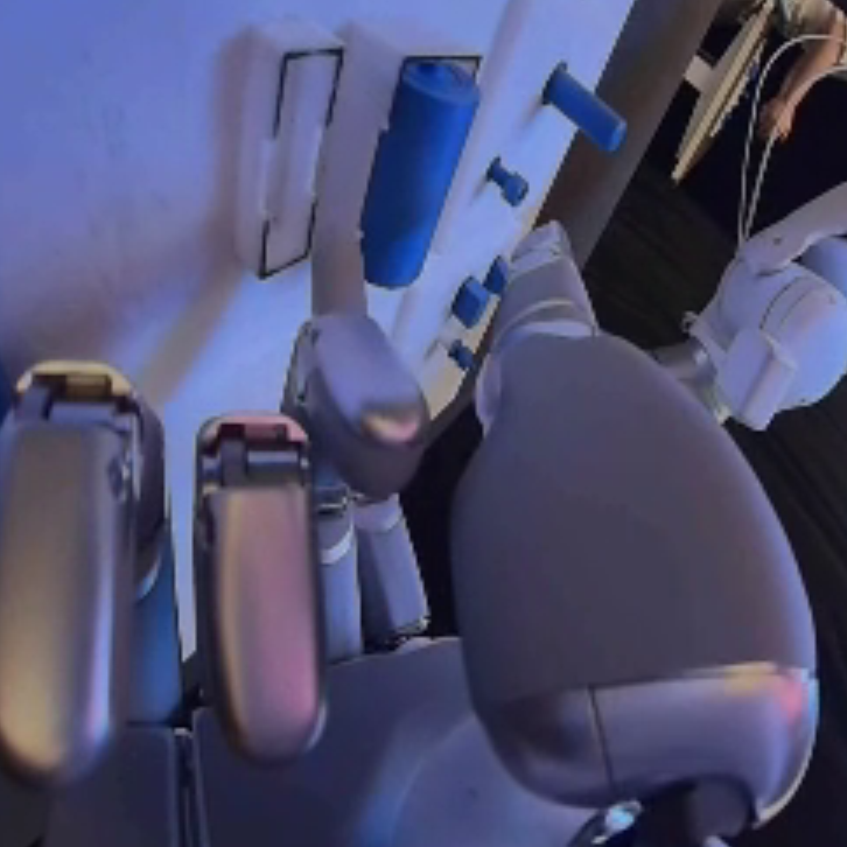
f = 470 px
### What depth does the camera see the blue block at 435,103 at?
Approximately 121 millimeters.

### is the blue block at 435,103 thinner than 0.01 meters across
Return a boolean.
false

